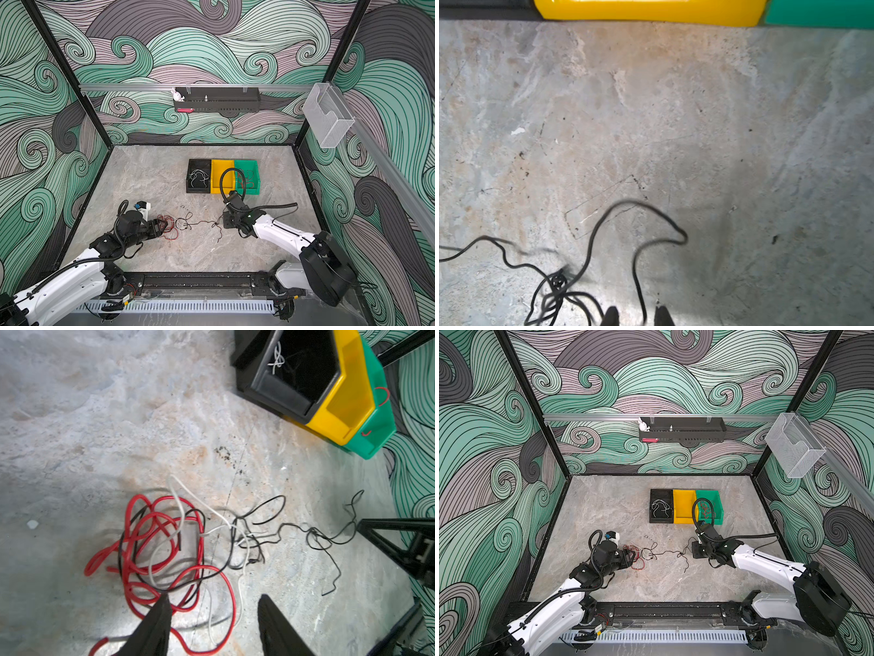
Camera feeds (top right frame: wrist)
- In image terms, is the small knot @ (558,281) left of the end effector?
- Yes.
- Give the along-axis distance from the fingertip plane to the small knot @ (558,281). Report lengths in centimetres.
- 4.6 centimetres.
